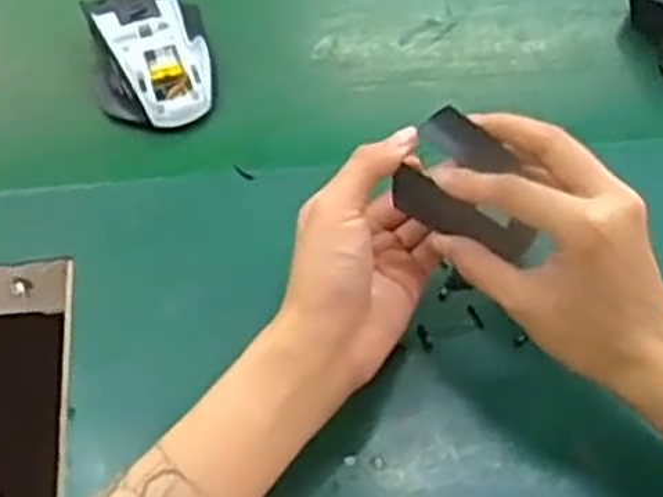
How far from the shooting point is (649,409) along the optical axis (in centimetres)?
40.3

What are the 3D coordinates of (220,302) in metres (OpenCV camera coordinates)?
(-0.059, 0.030, 0.509)

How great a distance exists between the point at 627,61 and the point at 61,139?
36.7cm

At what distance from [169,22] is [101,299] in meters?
0.18

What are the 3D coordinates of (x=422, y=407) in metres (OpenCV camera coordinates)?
(0.047, 0.081, 0.466)

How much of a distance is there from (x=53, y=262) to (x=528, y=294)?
270 millimetres

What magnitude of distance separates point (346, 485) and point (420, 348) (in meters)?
0.09

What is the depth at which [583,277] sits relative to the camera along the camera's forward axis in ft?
1.29

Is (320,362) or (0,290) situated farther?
(0,290)

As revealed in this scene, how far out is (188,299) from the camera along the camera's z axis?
1.667 feet

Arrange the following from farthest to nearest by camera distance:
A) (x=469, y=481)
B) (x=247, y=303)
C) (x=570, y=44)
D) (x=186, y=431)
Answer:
1. (x=570, y=44)
2. (x=247, y=303)
3. (x=469, y=481)
4. (x=186, y=431)

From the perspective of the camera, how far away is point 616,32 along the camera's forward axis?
642 millimetres

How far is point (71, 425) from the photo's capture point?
18.36 inches

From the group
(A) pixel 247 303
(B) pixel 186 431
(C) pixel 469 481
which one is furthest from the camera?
(A) pixel 247 303

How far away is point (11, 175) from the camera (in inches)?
22.10

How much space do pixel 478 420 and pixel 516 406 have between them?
0.071ft

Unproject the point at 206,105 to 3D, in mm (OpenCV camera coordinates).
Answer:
(-74, -84, 578)

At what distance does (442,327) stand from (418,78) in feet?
0.64

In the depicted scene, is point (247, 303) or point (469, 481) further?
point (247, 303)

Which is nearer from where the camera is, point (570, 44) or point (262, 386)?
point (262, 386)

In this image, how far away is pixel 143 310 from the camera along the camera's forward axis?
1.648 ft

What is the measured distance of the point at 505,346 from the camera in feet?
1.59

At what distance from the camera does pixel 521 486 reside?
443 mm
